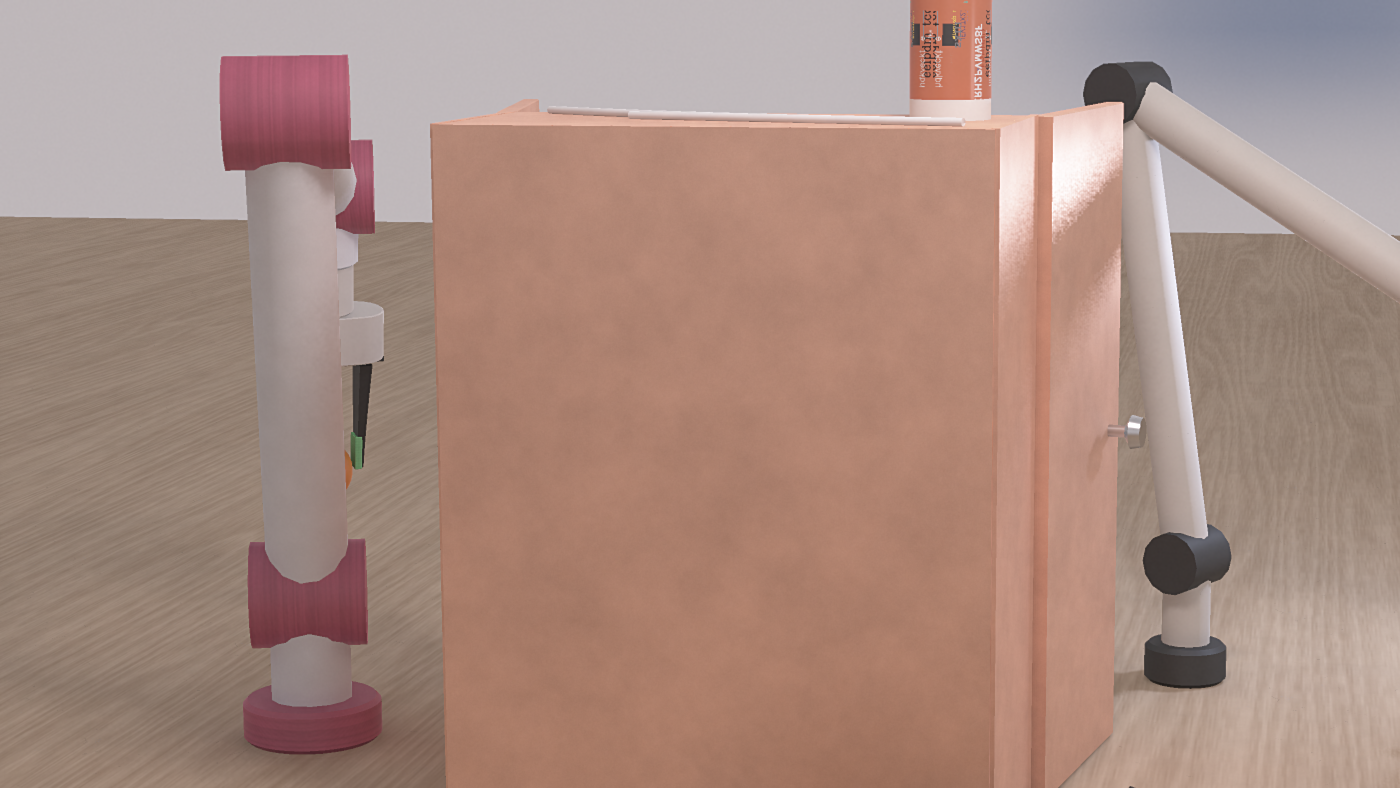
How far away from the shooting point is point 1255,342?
4533 millimetres

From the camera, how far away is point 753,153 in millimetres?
1851

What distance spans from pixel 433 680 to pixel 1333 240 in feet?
2.908

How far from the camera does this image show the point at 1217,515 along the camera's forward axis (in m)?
3.114

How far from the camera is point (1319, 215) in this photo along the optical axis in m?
2.236

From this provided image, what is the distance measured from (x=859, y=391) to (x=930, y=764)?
27.1 cm

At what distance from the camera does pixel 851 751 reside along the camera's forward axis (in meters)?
1.899

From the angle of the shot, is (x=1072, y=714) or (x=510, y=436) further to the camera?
(x=1072, y=714)

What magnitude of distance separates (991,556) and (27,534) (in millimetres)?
1559

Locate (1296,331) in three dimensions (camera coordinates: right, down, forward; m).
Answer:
(1.046, -0.110, 4.665)

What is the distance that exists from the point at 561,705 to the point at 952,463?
13.72 inches

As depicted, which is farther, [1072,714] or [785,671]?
[1072,714]

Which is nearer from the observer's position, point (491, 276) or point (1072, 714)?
point (491, 276)

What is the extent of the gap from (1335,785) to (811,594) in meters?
0.493

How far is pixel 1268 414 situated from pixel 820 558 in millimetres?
2060

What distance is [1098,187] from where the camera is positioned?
2089mm

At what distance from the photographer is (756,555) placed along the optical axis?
189.6 centimetres

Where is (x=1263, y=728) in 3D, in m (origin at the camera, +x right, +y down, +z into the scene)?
(0.476, 0.282, 2.245)

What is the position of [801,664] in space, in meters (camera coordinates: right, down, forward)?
(0.072, 0.193, 1.899)

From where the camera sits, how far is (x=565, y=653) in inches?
76.70

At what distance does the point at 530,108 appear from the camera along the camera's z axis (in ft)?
7.232
